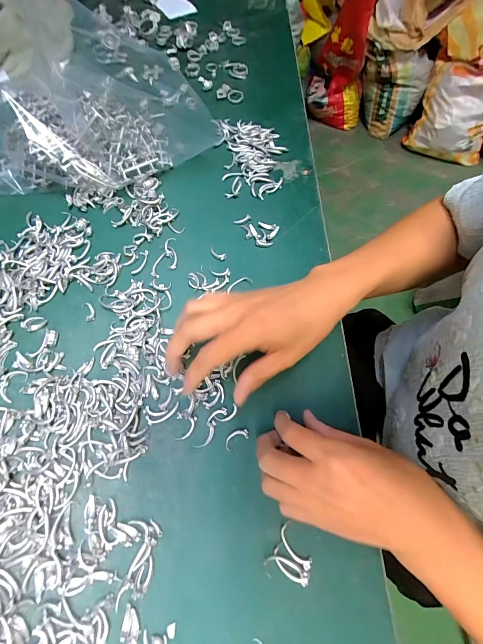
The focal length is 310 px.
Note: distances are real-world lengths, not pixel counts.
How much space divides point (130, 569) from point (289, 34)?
757 mm

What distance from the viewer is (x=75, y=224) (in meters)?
0.345

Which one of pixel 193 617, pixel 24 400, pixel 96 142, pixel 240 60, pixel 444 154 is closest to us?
pixel 193 617

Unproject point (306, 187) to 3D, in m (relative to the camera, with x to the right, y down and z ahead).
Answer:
(0.080, -0.166, 0.385)

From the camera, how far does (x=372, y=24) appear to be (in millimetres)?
1277

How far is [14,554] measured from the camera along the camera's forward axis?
0.741 ft

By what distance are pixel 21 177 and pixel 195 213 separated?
0.209 meters

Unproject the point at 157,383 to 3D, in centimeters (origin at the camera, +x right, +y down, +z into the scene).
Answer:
(-7.6, 5.5, 28.0)

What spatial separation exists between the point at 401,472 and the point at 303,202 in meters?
0.295

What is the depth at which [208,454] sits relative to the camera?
0.258 m

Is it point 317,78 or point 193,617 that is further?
point 317,78

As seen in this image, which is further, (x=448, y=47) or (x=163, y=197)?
(x=448, y=47)

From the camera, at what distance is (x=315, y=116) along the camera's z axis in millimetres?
1574

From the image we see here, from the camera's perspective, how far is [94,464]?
252mm

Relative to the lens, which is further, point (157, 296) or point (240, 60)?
point (240, 60)

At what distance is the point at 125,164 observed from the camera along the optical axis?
374mm

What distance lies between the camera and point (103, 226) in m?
0.350

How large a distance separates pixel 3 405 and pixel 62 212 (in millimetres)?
216

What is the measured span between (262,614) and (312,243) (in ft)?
1.075

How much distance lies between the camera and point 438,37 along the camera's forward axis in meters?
1.311

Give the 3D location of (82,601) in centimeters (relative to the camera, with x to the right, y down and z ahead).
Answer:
(-11.1, 19.5, 21.8)

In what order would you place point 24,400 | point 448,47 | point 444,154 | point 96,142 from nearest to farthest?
point 24,400
point 96,142
point 448,47
point 444,154

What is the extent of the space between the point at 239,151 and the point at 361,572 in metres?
0.447
